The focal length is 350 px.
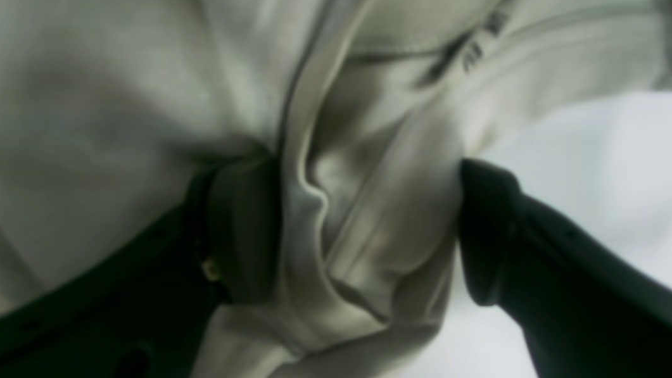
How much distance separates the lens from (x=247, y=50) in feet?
0.36

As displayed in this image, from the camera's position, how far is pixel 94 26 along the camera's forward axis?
111mm

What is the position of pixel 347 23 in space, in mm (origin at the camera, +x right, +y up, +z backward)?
(4, 49, -104)

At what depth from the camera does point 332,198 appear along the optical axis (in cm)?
10.1

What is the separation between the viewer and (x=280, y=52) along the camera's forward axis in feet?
0.35

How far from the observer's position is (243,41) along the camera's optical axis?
109 mm

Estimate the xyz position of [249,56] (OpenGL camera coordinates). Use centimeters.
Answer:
(-2.6, 4.0, -11.0)

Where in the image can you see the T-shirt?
(364, 226)

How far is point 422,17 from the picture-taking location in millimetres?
102

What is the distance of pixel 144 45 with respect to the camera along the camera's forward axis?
0.11m

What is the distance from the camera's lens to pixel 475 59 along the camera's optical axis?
0.314ft
